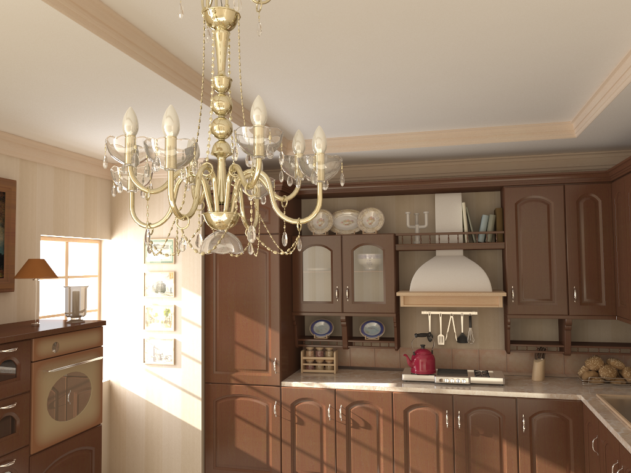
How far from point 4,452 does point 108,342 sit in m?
1.65

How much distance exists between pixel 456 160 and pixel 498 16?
2.30 m

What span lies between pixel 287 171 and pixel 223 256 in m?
2.88

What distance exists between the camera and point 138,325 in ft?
13.9

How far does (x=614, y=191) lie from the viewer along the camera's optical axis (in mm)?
3701

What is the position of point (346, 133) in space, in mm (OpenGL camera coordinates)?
(213, 722, -3823)

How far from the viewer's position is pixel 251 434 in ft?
13.2

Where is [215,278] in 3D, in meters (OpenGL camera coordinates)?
(-0.76, -0.32, -4.15)

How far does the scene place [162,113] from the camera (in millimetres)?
2907

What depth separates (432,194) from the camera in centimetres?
437

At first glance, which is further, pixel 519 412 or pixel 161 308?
pixel 161 308

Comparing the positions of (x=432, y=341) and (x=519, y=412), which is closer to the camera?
(x=519, y=412)

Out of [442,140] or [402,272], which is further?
[402,272]

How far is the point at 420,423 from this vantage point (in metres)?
3.72

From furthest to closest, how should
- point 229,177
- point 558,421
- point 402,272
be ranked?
point 402,272
point 558,421
point 229,177

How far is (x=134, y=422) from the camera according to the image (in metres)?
4.22

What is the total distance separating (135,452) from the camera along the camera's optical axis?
4.20m

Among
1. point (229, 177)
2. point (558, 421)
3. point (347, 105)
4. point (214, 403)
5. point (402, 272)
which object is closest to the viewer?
point (229, 177)

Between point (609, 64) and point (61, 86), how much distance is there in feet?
8.24

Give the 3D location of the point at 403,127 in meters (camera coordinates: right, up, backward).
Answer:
(0.59, 0.73, -3.67)

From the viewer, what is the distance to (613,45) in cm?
232

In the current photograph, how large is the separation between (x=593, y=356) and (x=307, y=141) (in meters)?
2.55

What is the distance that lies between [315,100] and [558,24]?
134 centimetres
